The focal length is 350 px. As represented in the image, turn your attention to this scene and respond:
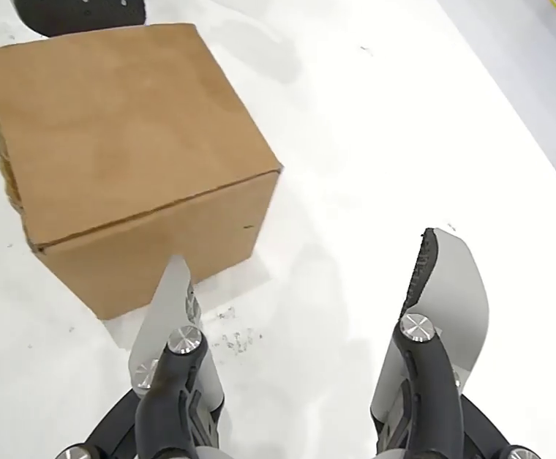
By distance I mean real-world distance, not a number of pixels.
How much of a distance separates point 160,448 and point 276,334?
122mm

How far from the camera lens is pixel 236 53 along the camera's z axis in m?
0.273

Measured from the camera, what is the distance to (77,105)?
0.124 m

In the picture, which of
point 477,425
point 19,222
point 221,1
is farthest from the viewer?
point 221,1

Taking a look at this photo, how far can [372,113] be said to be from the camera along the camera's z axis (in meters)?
0.275

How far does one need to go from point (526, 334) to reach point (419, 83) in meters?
0.222

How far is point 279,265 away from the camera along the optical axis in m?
0.202

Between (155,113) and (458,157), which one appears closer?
(155,113)

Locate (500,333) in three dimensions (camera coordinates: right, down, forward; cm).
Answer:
(13.9, 6.7, 21.1)

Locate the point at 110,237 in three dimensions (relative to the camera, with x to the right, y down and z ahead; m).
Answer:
(-0.051, 0.003, 0.112)

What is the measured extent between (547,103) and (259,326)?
6.436 ft

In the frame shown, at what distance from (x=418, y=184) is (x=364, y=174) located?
0.139ft

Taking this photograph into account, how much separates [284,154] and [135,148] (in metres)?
0.128

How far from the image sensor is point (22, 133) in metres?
0.116

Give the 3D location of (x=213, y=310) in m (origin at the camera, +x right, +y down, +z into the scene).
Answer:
(-0.035, 0.041, 0.183)

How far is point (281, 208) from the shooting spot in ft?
0.718

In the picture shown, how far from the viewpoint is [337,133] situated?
258 mm

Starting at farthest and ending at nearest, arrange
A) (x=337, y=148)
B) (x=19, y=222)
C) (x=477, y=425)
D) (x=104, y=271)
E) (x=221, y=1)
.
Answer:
(x=221, y=1) → (x=337, y=148) → (x=19, y=222) → (x=104, y=271) → (x=477, y=425)

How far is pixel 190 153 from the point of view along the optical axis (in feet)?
0.410

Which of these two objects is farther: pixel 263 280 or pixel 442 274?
pixel 263 280

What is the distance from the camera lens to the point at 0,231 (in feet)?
0.592

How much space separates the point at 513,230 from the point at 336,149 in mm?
149

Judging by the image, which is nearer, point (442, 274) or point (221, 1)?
point (442, 274)
